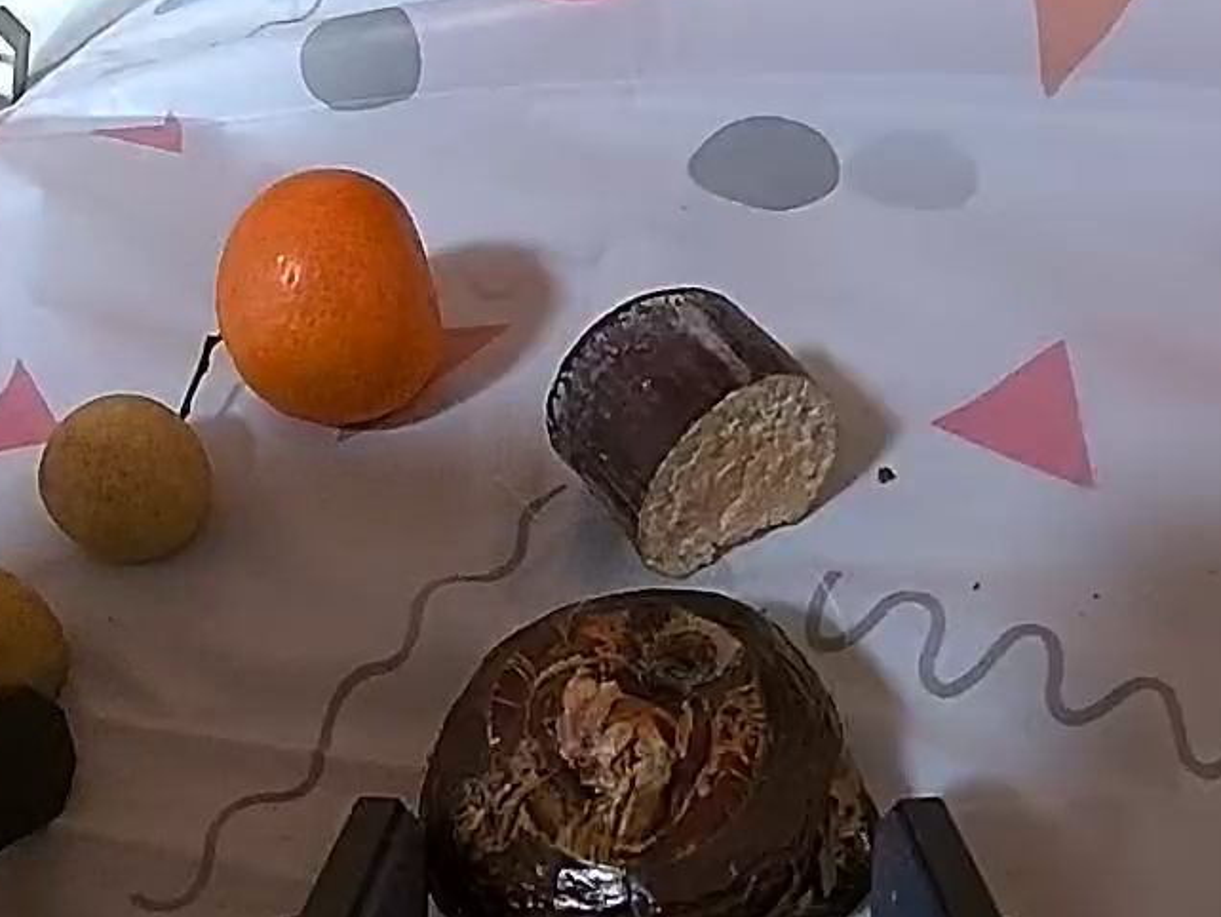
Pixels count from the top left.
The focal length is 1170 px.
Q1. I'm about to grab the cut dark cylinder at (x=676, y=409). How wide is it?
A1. 31 mm.

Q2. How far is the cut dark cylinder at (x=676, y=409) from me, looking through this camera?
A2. 147 mm.

